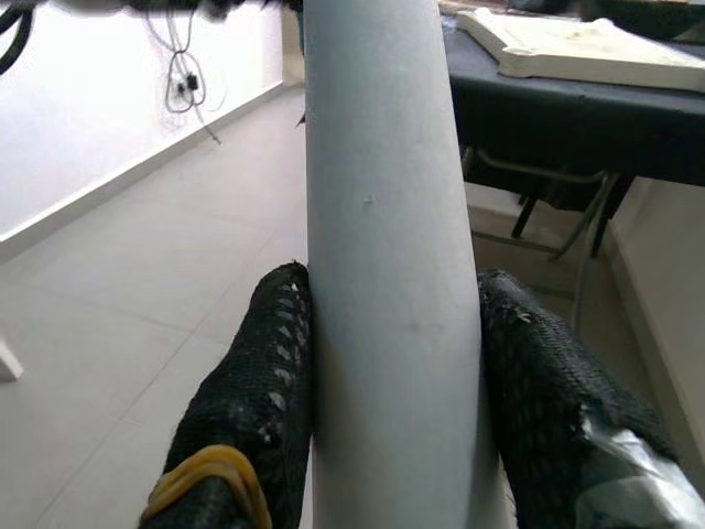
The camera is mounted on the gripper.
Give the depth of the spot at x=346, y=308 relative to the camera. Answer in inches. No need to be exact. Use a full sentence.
The z-distance from the camera to the spot at x=346, y=308 is 3 inches.
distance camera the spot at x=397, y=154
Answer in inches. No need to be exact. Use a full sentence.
The z-distance from the camera to the spot at x=397, y=154 is 3 inches.
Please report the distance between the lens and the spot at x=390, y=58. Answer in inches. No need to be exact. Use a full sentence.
Relative to the camera, the spot at x=390, y=58 sits at a depth of 4 inches.
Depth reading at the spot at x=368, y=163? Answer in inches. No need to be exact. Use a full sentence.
The spot at x=368, y=163 sits 3 inches from the camera.
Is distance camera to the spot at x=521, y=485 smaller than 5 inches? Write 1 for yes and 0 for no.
1
